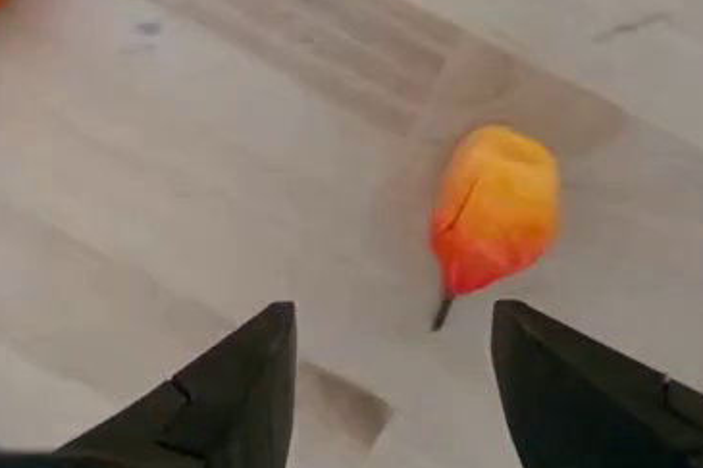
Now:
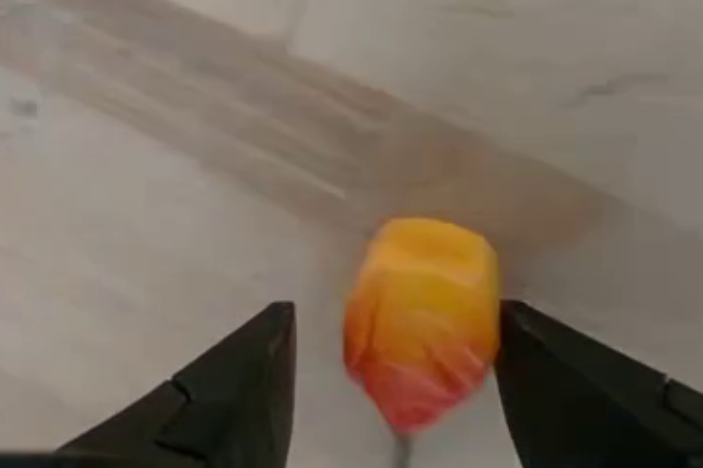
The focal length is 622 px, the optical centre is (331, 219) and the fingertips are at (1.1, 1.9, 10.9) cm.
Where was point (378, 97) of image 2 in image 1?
[446, 27]
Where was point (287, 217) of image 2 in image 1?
[366, 125]
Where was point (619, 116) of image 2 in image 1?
[640, 51]
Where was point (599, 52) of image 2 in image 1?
[627, 0]
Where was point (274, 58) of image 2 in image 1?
out of view
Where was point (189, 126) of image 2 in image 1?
[289, 46]
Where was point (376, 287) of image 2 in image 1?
[469, 176]
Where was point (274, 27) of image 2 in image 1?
out of view
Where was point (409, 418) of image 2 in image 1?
[467, 283]
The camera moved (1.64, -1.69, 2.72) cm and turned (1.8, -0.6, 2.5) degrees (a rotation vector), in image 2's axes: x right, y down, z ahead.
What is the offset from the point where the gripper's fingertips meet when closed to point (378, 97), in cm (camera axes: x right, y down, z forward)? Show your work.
Match in image 1: (446, 27)
Lens distortion: small
Without the rotation = (446, 27) rotated by (-1.8, 0.6, -2.5) degrees = (444, 43)
Parallax in x = 444 - 378 = 66 px
Pixels from centre = 444 - 331 = 113 px
Depth = (focal length * move right - pixels from centre * move ahead) / parallax = (622 * 1.64 - 113 * 2.72) / 66 = (1020.08 - 307.36) / 66 = 712.72 / 66 = 10.8 cm
Right of the camera = (x - centre x) * depth / focal length = (378 - 331) * 10.8 / 622 = 0.8 cm
Down from the camera = (y - centre y) * depth / focal length = (97 - 219) * 10.8 / 622 = -2.1 cm
Offset = (right, down, depth) - fingertips = (0.8, -2.1, 10.8) - (1.1, 1.9, 10.9) = (-0.3, -4.0, -0.1) cm
Between the fingers? no
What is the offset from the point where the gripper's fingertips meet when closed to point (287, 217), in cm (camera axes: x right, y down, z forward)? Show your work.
Match in image 1: (366, 125)
Lens distortion: small
Without the rotation = (366, 125) rotated by (-1.8, 0.6, -2.5) degrees = (369, 143)
Parallax in x = 369 - 287 = 82 px
Pixels from centre = 369 - 331 = 38 px
Depth = (focal length * move right - pixels from centre * move ahead) / parallax = (622 * 1.64 - 38 * 2.72) / 82 = (1020.08 - 103.36) / 82 = 916.72 / 82 = 11.2 cm
Right of the camera = (x - centre x) * depth / focal length = (287 - 331) * 11.2 / 622 = -0.8 cm
Down from the camera = (y - centre y) * depth / focal length = (217 - 219) * 11.2 / 622 = 0.0 cm
Offset = (right, down, depth) - fingertips = (-0.8, 0.0, 11.2) - (1.1, 1.9, 10.9) = (-1.9, -1.9, 0.3) cm
Between the fingers? maybe
